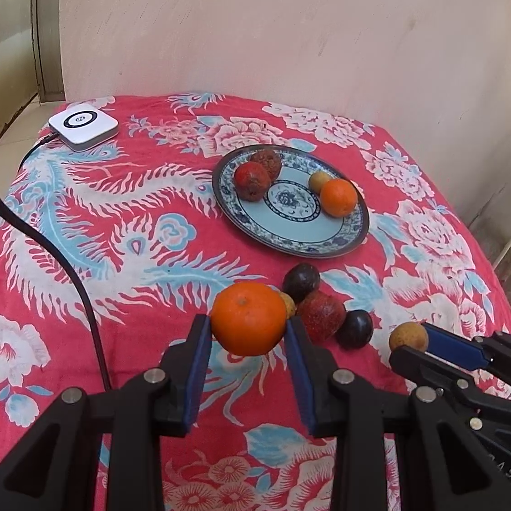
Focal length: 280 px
In terms of distance to the camera, which is greater: the orange at <248, 315> or the blue patterned plate at <288, 220>? The blue patterned plate
Would a ruler show the orange at <248, 315> as wider than 7.2 centimetres? Write 1 for yes and 0 for no. 0
Estimate depth: the red fruit at <321, 313>. Approx. 15.6 centimetres
Depth reading at the small yellow fruit at <321, 177>? Approx. 25.3 centimetres
